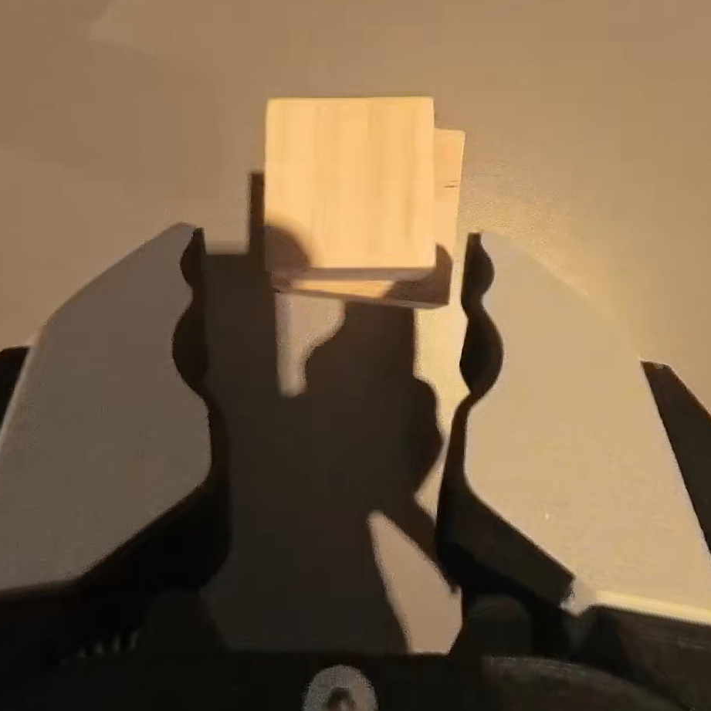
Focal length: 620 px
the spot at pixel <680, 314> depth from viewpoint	0.225 meters
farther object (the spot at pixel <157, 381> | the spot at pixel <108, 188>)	The spot at pixel <108, 188>
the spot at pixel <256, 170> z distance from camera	0.221 meters
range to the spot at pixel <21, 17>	0.217 meters
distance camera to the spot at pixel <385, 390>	0.226 meters
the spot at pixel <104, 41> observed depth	0.217 meters
